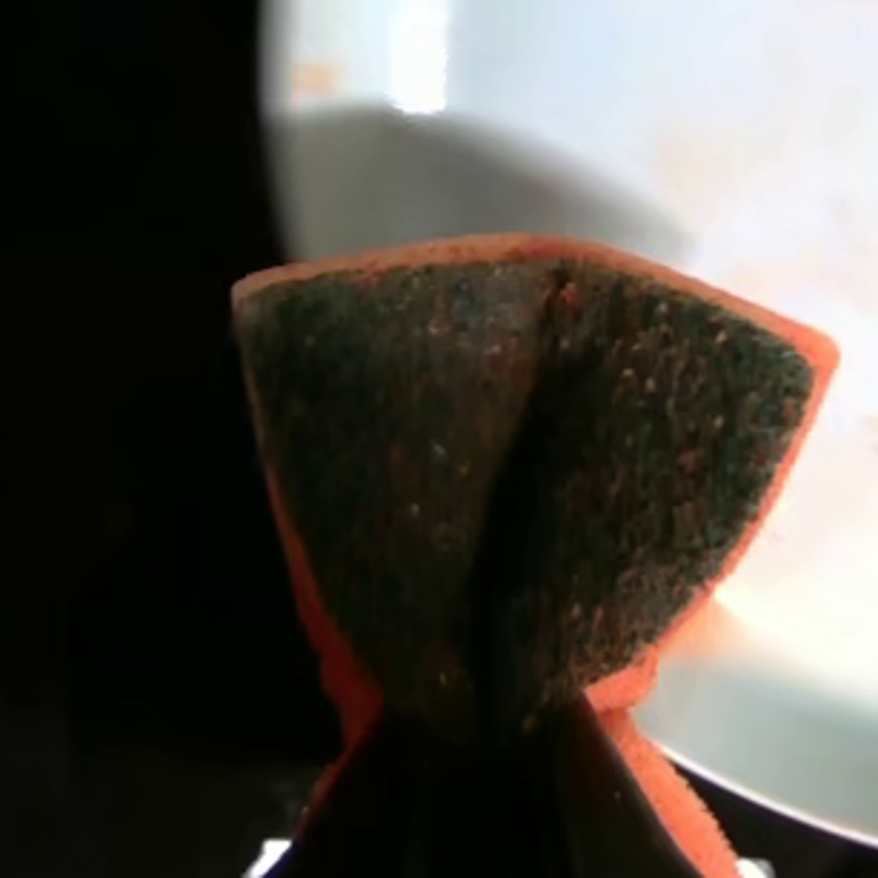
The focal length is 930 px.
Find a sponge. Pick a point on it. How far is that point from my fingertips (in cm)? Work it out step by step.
Where the fingertips would meet: pixel (472, 711), depth ~ 9.5 cm
Sponge: pixel (536, 407), depth ~ 8.4 cm
Ahead = object depth - fingertip depth = 8.4 - 9.5 = -1.1 cm
Right of the fingertips ~ 0.6 cm
Down from the fingertips ~ -3.1 cm
Distance = sqrt(ahead**2 + right**2 + down**2) = sqrt((-1.1)**2 + 0.6**2 + (-3.1)**2) = 3.3 cm
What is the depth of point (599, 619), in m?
0.081
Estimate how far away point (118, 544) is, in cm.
13.3
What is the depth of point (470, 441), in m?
0.084
